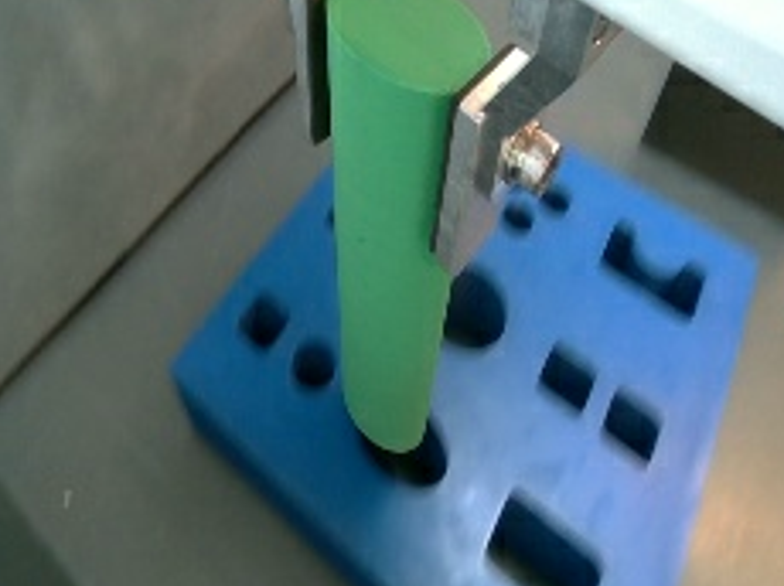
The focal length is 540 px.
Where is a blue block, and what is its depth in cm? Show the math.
Position in the image: (588, 359)
Edge pixels: (190, 344), (703, 473)
Size in pixels = √((703 - 190)² + (473 - 344)²) = 529 px
Physical size ≈ 24.6 cm
Depth = focal length × physical size / size in pixels = 540 × 24.6 / 529 = 25.1 cm
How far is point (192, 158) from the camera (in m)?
0.381
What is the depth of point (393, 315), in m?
0.170
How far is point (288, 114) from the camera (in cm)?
42.3
